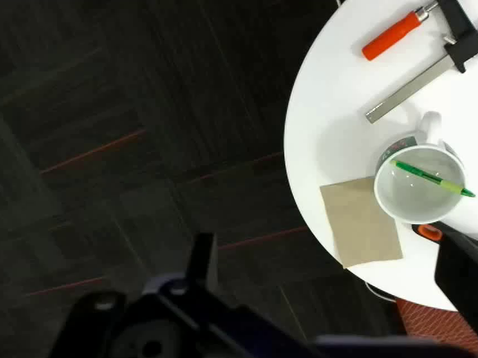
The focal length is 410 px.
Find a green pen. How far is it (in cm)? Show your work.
Pixel: (405, 166)
Endpoints: (391, 162), (474, 197)
Span in pixels = sqrt((474 - 391)^2 + (197 - 162)^2) = 90 px
Physical span ≈ 12.3 cm
Distance = focal length * physical span / span in pixels = 410 * 12.3 / 90 = 56.0 cm
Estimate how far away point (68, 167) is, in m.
1.735
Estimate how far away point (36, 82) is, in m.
1.592
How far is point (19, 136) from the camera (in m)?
1.731
